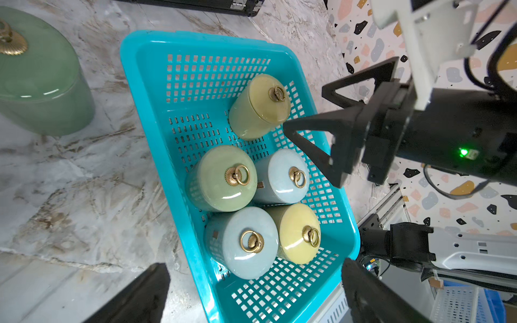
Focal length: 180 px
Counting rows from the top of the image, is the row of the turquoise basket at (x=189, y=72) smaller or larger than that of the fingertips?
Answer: smaller
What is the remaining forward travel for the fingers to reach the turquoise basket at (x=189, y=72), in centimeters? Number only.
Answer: 20.7
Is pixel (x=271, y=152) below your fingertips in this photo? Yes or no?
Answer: no
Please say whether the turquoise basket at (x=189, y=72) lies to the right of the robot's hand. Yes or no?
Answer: no
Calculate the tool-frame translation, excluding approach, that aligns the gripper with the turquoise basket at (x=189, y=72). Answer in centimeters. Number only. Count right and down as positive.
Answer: (-8.9, -8.5)
